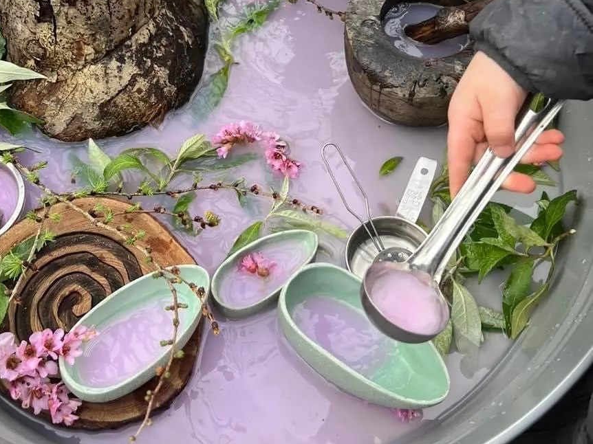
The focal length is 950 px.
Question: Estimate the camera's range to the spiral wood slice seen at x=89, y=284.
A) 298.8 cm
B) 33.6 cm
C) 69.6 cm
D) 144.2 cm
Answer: C

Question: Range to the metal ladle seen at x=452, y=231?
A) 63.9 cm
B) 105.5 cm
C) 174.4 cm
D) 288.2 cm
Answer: A

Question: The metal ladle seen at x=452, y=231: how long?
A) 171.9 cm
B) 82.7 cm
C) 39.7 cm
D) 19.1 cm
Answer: D

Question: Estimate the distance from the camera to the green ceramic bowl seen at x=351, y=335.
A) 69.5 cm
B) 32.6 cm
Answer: A

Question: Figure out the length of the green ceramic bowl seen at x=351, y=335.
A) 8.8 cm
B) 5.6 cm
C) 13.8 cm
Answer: C

